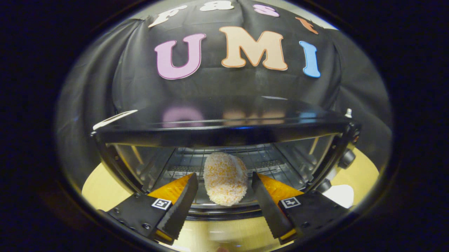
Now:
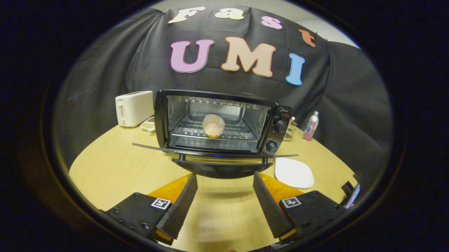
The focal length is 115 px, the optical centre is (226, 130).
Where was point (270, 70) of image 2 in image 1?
[283, 61]
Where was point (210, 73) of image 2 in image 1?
[209, 75]
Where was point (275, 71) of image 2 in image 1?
[290, 63]
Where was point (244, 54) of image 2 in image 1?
[248, 45]
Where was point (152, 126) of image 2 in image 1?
hidden
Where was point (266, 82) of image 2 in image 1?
[282, 77]
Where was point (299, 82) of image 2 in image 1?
[318, 74]
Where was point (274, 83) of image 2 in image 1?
[291, 78]
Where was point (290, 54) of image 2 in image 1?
[300, 42]
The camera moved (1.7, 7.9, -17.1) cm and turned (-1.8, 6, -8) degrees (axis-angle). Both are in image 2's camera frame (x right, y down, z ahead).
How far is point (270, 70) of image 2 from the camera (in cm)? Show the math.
Match in image 1: (283, 61)
Lens distortion: too large to triangulate
Estimated depth ≈ 63.2 cm
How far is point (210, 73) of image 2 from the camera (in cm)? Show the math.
Match in image 1: (209, 75)
Lens distortion: too large to triangulate
Estimated depth ≈ 62.6 cm
